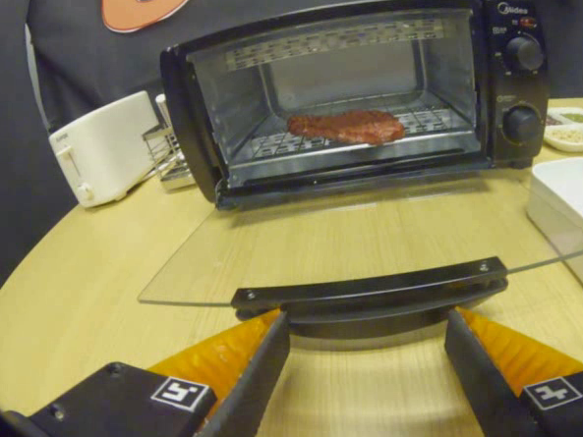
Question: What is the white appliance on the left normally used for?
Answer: Toasting bread

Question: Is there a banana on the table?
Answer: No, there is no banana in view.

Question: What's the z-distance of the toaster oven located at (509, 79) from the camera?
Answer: 18.7 cm.

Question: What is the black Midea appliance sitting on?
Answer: A light wooden table

